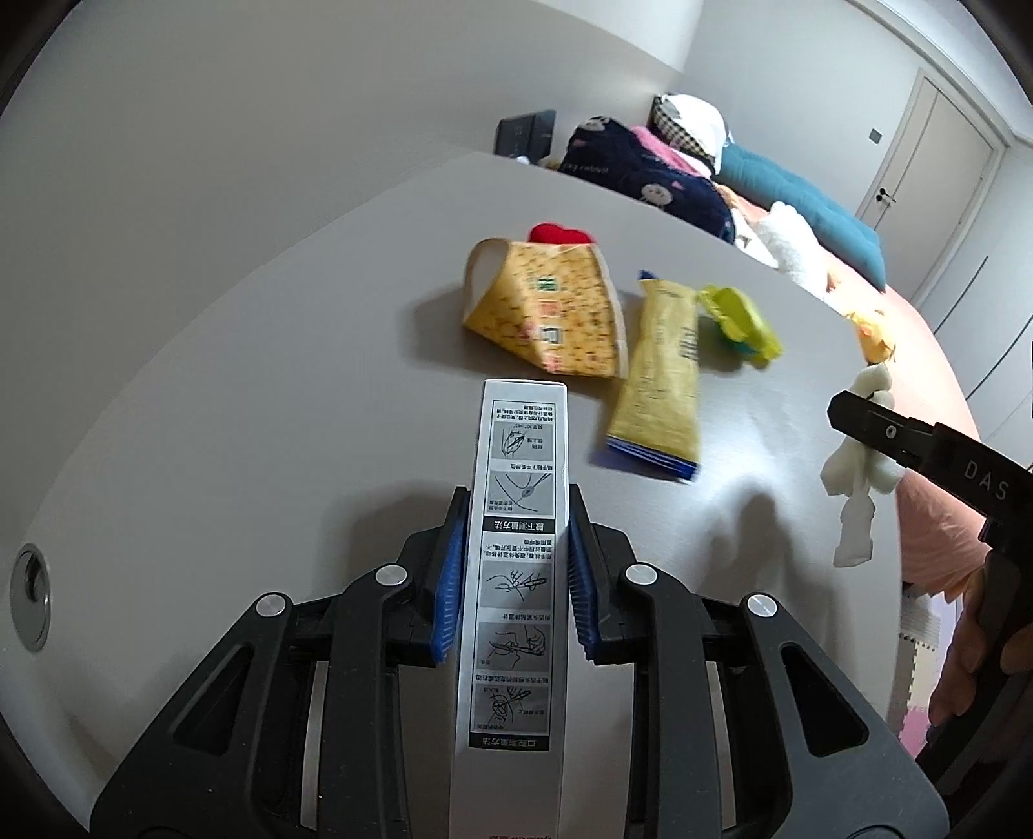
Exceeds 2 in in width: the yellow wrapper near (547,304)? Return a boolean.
True
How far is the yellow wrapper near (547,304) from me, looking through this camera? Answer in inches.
Around 8.4 in.
